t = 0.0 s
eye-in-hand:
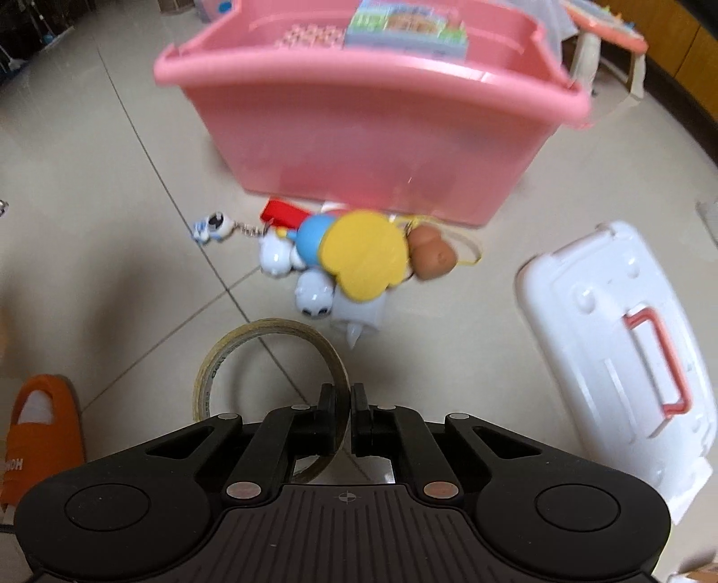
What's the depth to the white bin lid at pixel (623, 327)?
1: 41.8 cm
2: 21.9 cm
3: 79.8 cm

2

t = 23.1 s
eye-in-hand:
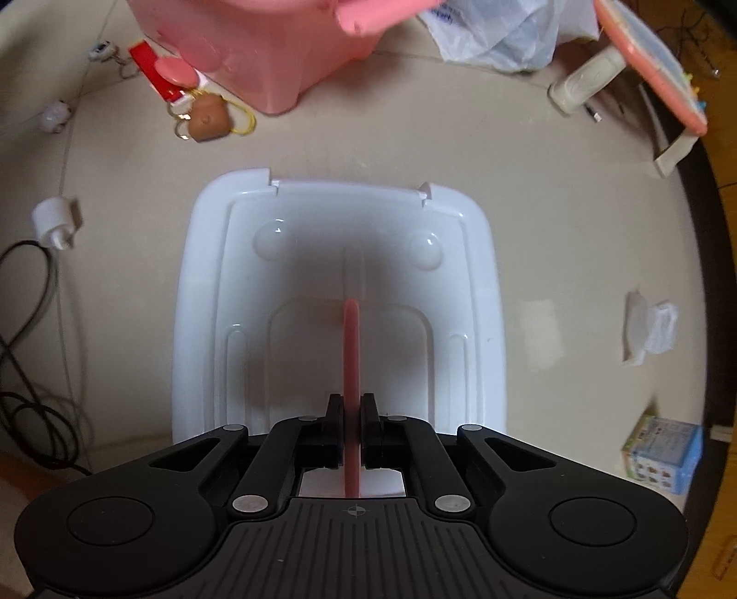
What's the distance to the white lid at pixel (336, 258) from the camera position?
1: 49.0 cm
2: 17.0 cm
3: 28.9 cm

2

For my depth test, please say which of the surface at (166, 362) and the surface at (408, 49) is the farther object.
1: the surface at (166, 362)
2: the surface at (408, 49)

2

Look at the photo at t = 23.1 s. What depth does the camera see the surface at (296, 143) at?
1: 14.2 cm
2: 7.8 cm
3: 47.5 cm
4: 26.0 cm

4

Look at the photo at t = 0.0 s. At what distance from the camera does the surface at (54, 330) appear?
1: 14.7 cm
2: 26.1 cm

2

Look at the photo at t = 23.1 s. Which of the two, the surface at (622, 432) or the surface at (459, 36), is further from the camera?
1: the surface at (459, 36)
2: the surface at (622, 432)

2

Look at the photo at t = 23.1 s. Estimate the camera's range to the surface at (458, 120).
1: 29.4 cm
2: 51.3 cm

1

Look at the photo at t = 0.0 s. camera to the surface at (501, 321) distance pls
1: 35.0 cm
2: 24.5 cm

2

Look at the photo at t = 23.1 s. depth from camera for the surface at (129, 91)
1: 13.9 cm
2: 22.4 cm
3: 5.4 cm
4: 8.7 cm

2

